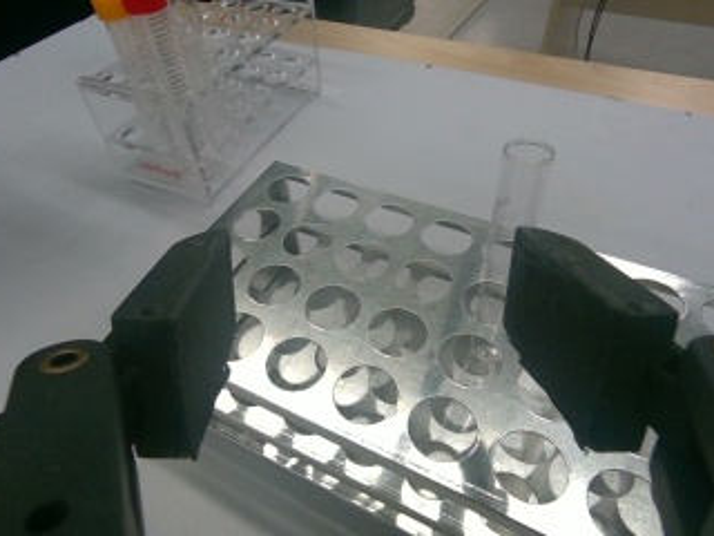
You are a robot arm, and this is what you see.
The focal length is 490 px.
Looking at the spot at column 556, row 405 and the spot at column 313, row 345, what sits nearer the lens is the spot at column 556, row 405.
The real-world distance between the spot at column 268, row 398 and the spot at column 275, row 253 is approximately six centimetres.
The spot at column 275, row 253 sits eighteen centimetres from the camera.
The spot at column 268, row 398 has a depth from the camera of fourteen centimetres.
